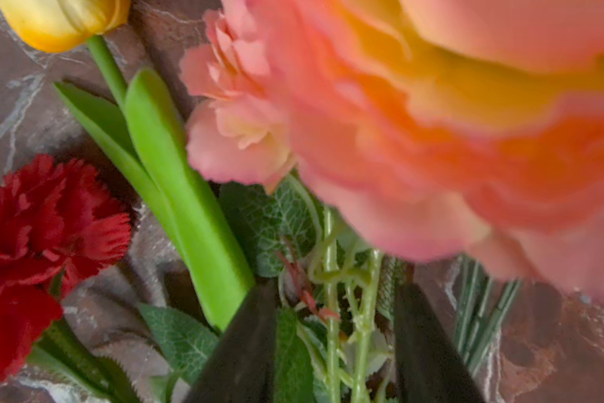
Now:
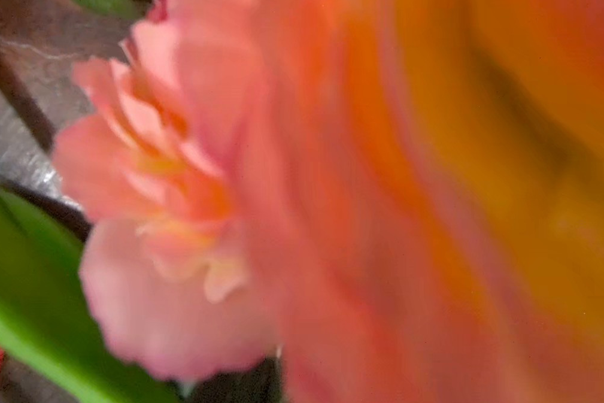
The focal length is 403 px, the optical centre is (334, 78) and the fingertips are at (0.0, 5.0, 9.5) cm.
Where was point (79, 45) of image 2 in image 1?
[202, 14]
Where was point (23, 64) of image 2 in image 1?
[162, 26]
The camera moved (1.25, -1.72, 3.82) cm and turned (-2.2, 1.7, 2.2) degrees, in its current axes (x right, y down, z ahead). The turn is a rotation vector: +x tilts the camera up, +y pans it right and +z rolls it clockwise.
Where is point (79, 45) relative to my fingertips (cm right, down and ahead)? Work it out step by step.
Same point in image 1: (202, 14)
Lens distortion: small
With the camera's turn undone = (202, 14) rotated by (2.2, -1.7, -2.2) degrees = (185, 3)
Disparity in x = 185 − 79 = 106 px
Pixels from centre = 185 − 334 = -149 px
Depth = (focal length × move right − pixels from centre × move ahead) ÷ disparity = (403 × 1.25 − (-149) × 3.82) ÷ 106 = (503.75 − (-569.18)) ÷ 106 = 1072.93 ÷ 106 = 10.1 cm
Right of the camera = (x − centre x) × depth ÷ focal length = (79 − 334) × 10.1 ÷ 403 = -6.4 cm
Down from the camera = (y − centre y) × depth ÷ focal length = (45 − 78) × 10.1 ÷ 403 = -0.8 cm
From the fingertips = (right, down, depth) − fingertips = (-6.4, -0.8, 10.1) − (0.0, 5.0, 9.5) = (-6.4, -5.8, 0.6) cm
If I closed now, would that point be between the fingertips? no
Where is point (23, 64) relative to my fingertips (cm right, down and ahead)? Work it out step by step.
Same point in image 1: (162, 26)
Lens distortion: small
With the camera's turn undone = (162, 26) rotated by (2.2, -1.7, -2.2) degrees = (144, 16)
Disparity in x = 144 − 23 = 121 px
Pixels from centre = 144 − 334 = -190 px
Depth = (focal length × move right − pixels from centre × move ahead) ÷ disparity = (403 × 1.25 − (-190) × 3.82) ÷ 121 = (503.75 − (-725.8)) ÷ 121 = 1229.55 ÷ 121 = 10.2 cm
Right of the camera = (x − centre x) × depth ÷ focal length = (23 − 334) × 10.2 ÷ 403 = -7.9 cm
Down from the camera = (y − centre y) × depth ÷ focal length = (64 − 78) × 10.2 ÷ 403 = -0.4 cm
From the fingertips = (right, down, depth) − fingertips = (-7.9, -0.4, 10.2) − (0.0, 5.0, 9.5) = (-7.9, -5.4, 0.7) cm
If I closed now, would that point be between the fingertips? no
